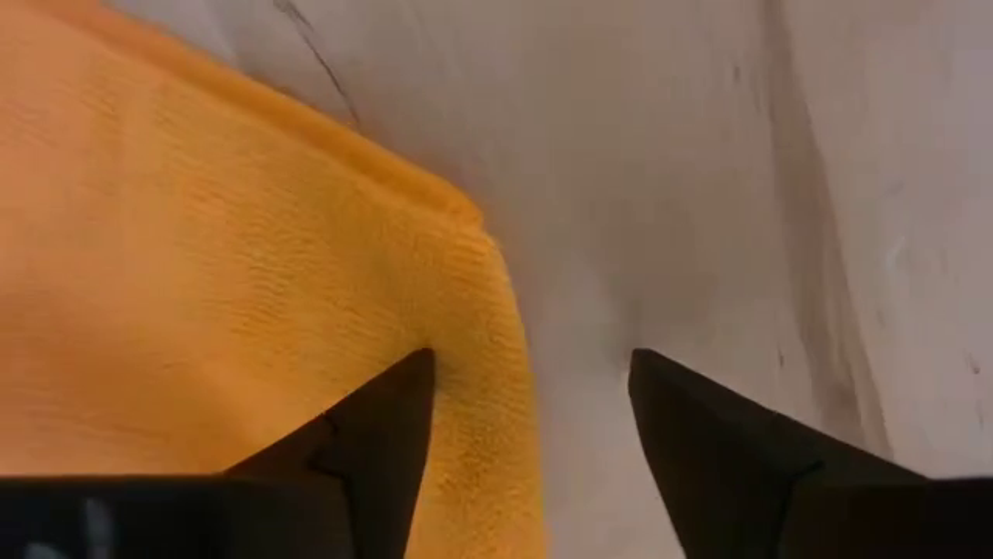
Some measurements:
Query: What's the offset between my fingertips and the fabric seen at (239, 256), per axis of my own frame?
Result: 0.060 meters left; 0.026 meters up; 0.001 meters back
